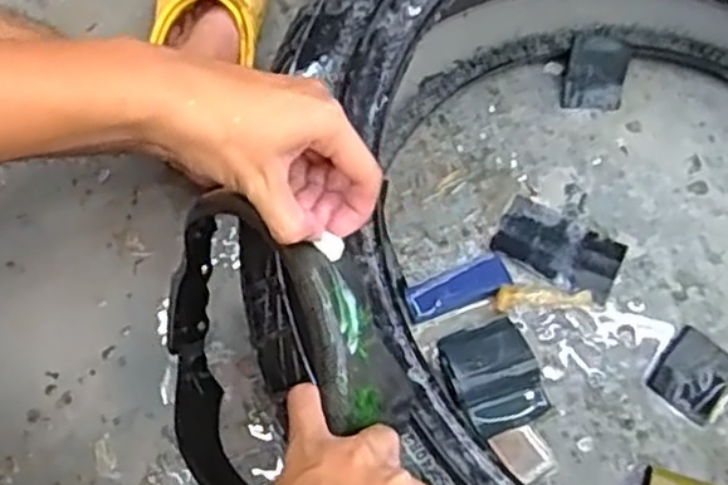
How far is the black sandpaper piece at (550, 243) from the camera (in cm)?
77.7
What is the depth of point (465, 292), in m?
0.754
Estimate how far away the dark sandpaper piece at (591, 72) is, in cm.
82.2
